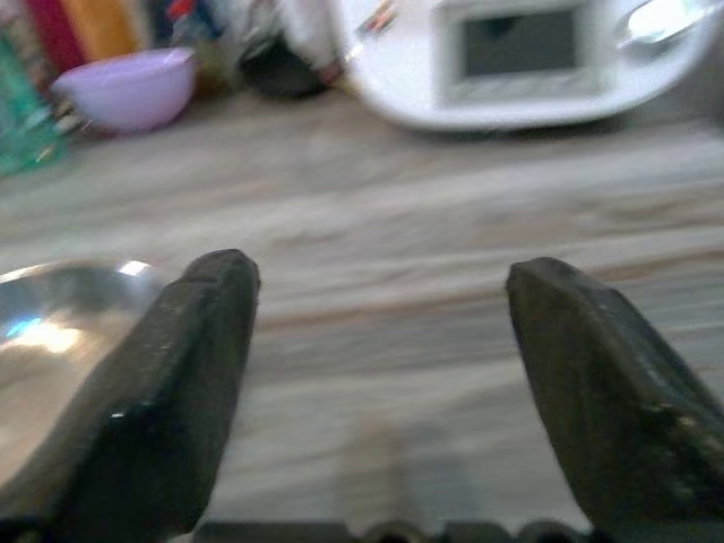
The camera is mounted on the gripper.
**Question:** Point (572, 108) to point (610, 385), how far? Answer in mm.
**Answer:** 285

**Question:** Point (539, 396) to point (525, 194), how far? Answer in mm.
**Answer:** 212

**Question:** Point (1, 398) to point (317, 516), how far? Answer in mm.
**Answer:** 141

**Question:** Please report the distance between the lens and point (539, 396). Answer in mm.
**Answer:** 86

**Question:** Can you see whether point (525, 194) or point (65, 163) is farther from the camera?
**Answer:** point (65, 163)

**Question:** From the camera's point of view, is point (610, 385) more than 200 millimetres away?
**Answer:** no

**Question:** Camera-to-point (572, 108) range? Answer in mm.
**Answer:** 302

